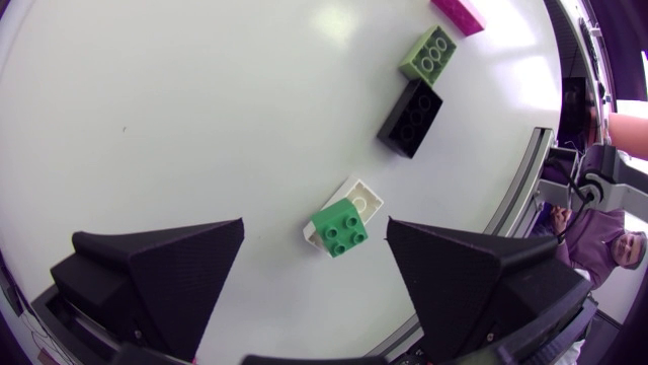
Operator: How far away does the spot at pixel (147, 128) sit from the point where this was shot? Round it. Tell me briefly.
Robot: Around 16 cm.
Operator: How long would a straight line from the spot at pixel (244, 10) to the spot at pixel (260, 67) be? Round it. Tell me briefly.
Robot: 6 cm or so.
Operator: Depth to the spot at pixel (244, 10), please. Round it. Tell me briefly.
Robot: About 16 cm from the camera.
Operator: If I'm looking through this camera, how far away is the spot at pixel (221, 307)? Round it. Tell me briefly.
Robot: 20 cm, roughly.
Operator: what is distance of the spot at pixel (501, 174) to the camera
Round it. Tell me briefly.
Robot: Maybe 24 cm.
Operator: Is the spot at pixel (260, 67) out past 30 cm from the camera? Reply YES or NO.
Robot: NO
